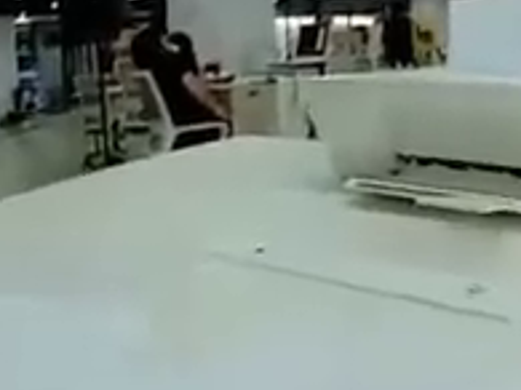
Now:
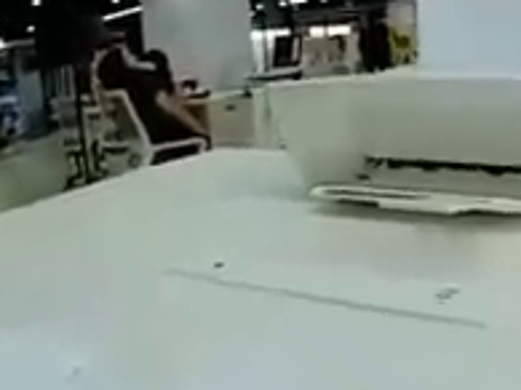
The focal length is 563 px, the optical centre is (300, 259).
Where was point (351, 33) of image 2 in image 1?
[374, 24]
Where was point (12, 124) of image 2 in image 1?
[31, 98]
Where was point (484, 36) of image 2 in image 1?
[515, 42]
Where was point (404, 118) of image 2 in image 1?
[435, 119]
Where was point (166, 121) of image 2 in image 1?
[190, 104]
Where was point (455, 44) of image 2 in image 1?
[485, 48]
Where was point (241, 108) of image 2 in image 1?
[264, 94]
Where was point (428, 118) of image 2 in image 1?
[459, 120]
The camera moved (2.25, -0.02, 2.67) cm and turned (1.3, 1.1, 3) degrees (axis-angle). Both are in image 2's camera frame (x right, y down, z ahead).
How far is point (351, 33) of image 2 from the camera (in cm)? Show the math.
In image 1: (374, 24)
Lens distortion: too large to triangulate
Depth ≈ 526.3 cm
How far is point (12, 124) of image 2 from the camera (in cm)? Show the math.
In image 1: (31, 98)
Lens distortion: too large to triangulate
Depth ≈ 483.6 cm
